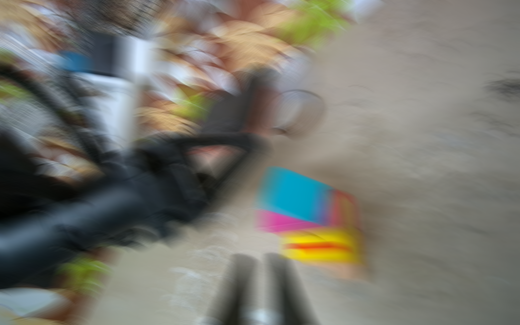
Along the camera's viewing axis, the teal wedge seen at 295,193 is 139 mm out.
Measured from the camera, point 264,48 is 518 mm away.
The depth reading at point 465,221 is 151 mm.
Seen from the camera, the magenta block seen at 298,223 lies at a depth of 146 mm.
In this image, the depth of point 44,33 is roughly 557 mm.
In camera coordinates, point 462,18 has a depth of 241 mm.
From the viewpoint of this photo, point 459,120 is 188 mm away.
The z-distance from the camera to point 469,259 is 140 mm.
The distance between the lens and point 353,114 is 274 mm.
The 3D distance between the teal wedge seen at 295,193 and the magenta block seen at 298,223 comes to 25 mm.
